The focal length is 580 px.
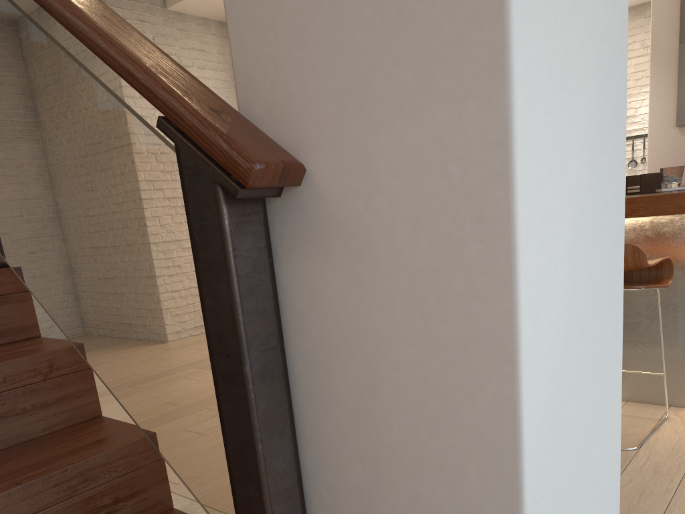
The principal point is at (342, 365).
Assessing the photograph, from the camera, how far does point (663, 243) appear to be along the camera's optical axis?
2.43 meters

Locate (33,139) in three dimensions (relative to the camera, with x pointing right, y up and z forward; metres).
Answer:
(-0.64, 0.47, 1.21)

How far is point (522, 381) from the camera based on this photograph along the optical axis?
0.72m

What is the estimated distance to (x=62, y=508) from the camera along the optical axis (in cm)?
115

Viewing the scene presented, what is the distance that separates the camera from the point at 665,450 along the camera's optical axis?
2163 mm

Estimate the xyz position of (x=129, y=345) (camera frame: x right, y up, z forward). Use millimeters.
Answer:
(-431, 41, 1181)

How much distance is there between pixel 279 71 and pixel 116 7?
4850 mm

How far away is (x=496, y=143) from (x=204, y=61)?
18.0 ft

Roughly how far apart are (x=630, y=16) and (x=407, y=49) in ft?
23.8

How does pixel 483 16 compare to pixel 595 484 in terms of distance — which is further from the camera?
pixel 595 484

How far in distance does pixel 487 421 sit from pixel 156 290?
65 centimetres

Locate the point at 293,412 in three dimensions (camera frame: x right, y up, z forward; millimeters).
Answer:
(-84, -80, 1002)

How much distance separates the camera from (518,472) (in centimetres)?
75

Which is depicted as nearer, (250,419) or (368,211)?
(368,211)

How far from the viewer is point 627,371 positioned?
249 cm

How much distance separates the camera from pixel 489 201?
68 cm

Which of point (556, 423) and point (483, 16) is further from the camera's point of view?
point (556, 423)

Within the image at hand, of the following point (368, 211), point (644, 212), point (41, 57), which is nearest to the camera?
point (368, 211)

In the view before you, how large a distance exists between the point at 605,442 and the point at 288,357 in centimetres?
57

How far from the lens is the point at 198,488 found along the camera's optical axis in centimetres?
115

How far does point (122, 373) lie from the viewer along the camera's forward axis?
1.23m

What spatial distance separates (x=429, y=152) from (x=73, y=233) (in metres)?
0.83

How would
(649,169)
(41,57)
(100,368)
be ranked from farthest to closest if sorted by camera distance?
1. (649,169)
2. (100,368)
3. (41,57)
